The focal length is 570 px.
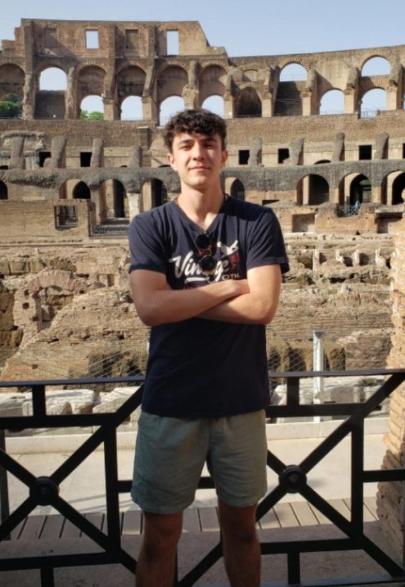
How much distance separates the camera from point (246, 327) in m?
2.19

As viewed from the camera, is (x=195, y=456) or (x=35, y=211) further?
(x=35, y=211)

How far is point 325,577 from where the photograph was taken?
2878 mm

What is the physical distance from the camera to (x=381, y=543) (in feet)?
10.4

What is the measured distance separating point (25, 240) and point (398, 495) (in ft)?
84.9

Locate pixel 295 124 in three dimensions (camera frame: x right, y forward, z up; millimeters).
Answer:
(6015, 36514, 10914)

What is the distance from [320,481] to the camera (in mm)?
4695

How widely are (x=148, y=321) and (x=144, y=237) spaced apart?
324 mm

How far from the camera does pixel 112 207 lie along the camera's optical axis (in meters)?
37.1

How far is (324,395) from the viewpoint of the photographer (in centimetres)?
618

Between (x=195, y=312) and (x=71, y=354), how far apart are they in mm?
6807

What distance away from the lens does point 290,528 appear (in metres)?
3.28

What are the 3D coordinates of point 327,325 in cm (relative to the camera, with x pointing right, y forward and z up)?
(202, 928, -51)

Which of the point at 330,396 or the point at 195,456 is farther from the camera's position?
the point at 330,396

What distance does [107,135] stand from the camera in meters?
37.3

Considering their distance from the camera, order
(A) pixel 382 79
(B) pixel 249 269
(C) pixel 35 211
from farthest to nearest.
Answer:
1. (A) pixel 382 79
2. (C) pixel 35 211
3. (B) pixel 249 269

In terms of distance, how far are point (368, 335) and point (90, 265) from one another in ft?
41.6

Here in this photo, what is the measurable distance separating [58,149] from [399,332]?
3381 cm

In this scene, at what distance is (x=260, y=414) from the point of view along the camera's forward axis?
225 centimetres

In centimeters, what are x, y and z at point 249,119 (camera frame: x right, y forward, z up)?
(309, 3682, 1136)

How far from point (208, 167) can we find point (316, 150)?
35.5 meters

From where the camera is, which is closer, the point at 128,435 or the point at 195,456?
the point at 195,456

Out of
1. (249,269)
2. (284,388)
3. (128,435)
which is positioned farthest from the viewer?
(284,388)
